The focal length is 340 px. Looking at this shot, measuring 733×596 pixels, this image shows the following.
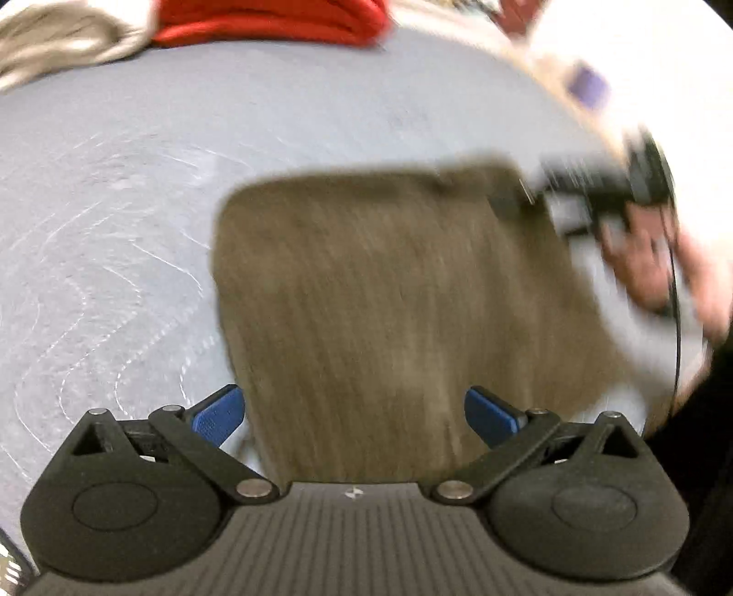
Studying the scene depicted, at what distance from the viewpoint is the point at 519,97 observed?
1002mm

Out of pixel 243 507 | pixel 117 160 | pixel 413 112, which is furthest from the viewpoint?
pixel 413 112

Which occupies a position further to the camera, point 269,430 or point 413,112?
point 413,112

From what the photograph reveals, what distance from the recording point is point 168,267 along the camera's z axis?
243mm

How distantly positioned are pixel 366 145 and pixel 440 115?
11.14 inches

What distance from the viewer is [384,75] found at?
0.668 meters

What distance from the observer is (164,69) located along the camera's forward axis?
1.499 feet

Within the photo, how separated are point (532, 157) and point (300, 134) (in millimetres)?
535

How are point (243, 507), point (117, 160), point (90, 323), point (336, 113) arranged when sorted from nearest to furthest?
1. point (243, 507)
2. point (90, 323)
3. point (117, 160)
4. point (336, 113)

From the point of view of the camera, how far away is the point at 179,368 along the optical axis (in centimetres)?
20.5

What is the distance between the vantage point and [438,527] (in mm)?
49

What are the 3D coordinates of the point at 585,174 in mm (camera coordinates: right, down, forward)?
(214, -122, 248)

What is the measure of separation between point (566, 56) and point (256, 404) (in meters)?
1.994

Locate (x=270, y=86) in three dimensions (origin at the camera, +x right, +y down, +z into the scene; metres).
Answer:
(-0.148, -0.376, 0.483)

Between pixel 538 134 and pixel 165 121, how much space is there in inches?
36.21

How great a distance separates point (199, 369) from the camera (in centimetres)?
20.9

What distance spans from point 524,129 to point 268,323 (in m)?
0.876

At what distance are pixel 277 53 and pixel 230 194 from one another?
563mm

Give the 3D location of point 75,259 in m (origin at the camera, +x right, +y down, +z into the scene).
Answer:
(-0.243, -0.040, 0.217)

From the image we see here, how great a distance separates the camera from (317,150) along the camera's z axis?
39.2 cm

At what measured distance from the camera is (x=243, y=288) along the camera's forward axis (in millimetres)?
244

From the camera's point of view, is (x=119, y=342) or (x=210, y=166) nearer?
(x=119, y=342)

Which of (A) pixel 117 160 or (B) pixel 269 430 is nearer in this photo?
(B) pixel 269 430
